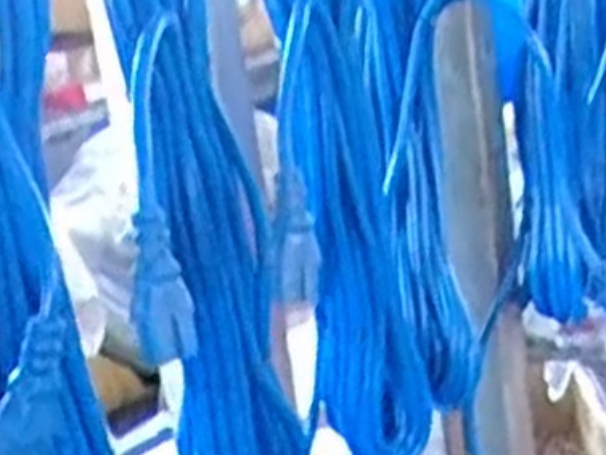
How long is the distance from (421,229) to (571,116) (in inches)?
6.97

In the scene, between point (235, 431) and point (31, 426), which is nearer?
point (31, 426)

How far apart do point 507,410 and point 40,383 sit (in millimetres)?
536

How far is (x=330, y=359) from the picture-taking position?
751 millimetres

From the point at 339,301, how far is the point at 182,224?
13.1 cm

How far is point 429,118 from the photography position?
2.627 ft

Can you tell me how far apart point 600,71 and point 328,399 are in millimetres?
328

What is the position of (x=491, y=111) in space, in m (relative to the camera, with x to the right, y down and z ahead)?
(0.134, -0.082, 0.897)

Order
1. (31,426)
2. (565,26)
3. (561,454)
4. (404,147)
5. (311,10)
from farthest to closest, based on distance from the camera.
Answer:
(561,454), (565,26), (404,147), (311,10), (31,426)

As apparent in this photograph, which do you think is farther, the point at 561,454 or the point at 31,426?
the point at 561,454

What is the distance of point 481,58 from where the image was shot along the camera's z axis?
87.0 cm

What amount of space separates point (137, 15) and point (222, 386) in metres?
0.198

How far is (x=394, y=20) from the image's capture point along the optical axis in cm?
74.6

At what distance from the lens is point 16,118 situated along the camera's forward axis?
0.529 m

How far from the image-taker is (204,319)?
653 mm

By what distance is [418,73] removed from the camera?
77.8 centimetres

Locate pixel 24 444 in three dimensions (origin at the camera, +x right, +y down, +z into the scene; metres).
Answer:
(-0.107, 0.084, 0.493)

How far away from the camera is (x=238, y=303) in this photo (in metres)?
0.655

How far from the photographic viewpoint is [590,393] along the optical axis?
1.337 metres

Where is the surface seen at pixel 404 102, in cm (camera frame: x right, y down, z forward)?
(6.1, -7.6, 76.5)

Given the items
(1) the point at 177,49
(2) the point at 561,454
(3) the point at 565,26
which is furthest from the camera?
(2) the point at 561,454

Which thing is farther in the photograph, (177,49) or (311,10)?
(311,10)

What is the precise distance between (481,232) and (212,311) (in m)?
0.328
